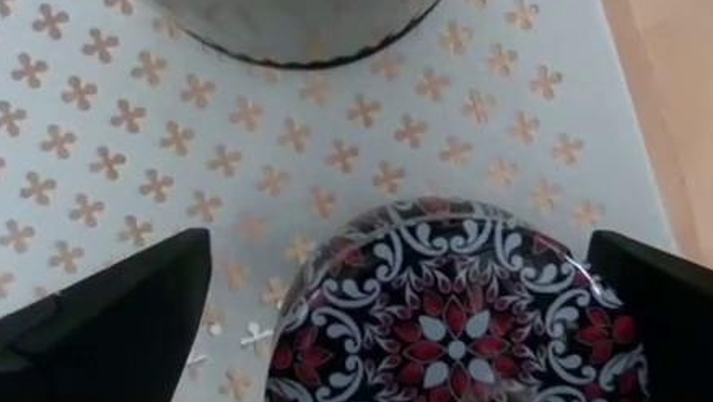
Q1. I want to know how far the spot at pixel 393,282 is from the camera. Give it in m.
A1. Somewhere near 0.080 metres.

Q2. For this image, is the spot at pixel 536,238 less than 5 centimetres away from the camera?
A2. No.

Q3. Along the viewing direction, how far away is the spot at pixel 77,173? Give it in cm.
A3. The spot at pixel 77,173 sits about 10.8 centimetres away.

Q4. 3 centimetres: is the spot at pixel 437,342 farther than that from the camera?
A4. Yes.

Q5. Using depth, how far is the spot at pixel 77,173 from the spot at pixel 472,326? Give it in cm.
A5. Somewhere around 8.3 centimetres.

